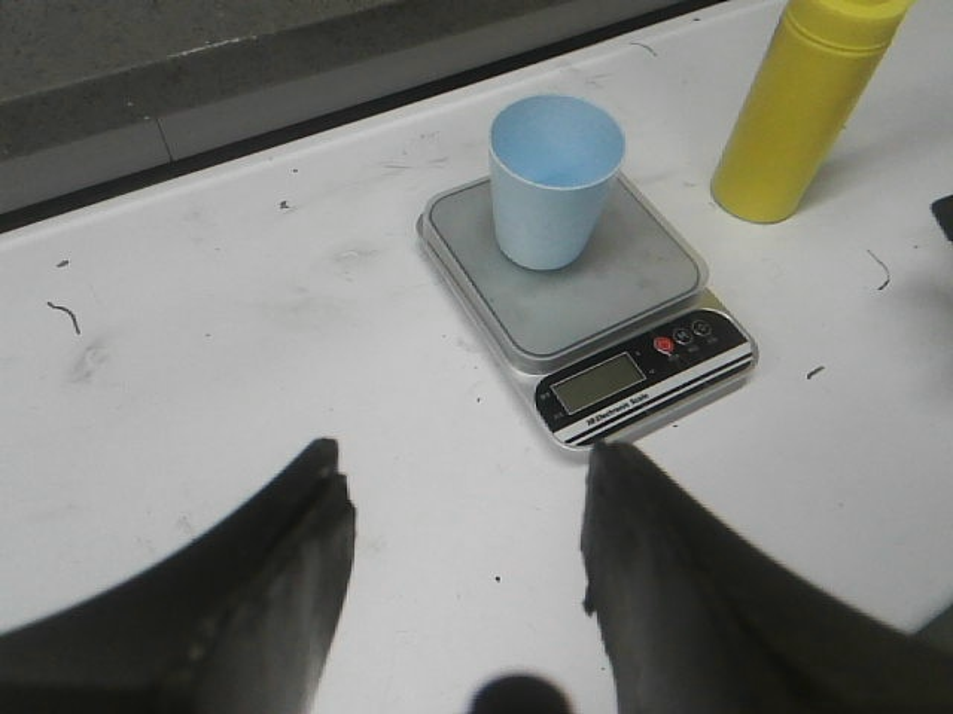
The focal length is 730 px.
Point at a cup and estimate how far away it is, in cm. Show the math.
Pixel: (557, 148)
Opposite edges: (557, 95), (557, 268)
Size in the image = 268 - 95 = 173 px
True size ≈ 9.9 cm
Depth = focal length · true size / size in the image = 730 · 9.9 / 173 = 41.8 cm
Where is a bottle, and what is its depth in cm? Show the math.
Pixel: (828, 43)
Opposite edges: (759, 71), (845, 120)
Size in the image = √((845 - 759)² + (120 - 71)²) = 99 px
True size ≈ 6.0 cm
Depth = focal length · true size / size in the image = 730 · 6.0 / 99 = 44.2 cm
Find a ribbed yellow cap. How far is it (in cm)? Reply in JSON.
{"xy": [852, 26], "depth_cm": 40.1}
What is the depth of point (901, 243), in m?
0.53
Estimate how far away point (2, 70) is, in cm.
44.4
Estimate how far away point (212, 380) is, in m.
0.44
